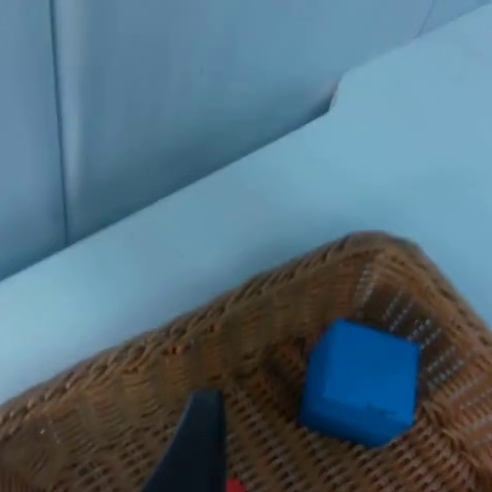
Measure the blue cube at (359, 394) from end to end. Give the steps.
Physical size ≈ 6.7 cm
Opposite edges: (348, 440), (376, 330)
Size in the image = √((376 - 348)² + (440 - 330)²) = 114 px
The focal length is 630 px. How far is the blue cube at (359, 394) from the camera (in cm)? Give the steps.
Depth = focal length × physical size / size in the image = 630 × 6.7 / 114 = 37.0 cm
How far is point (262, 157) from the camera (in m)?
0.51
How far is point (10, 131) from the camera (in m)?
0.36
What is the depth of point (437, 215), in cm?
49.9
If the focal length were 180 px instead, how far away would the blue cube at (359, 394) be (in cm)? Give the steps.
Depth = focal length × physical size / size in the image = 180 × 6.7 / 114 = 10.6 cm
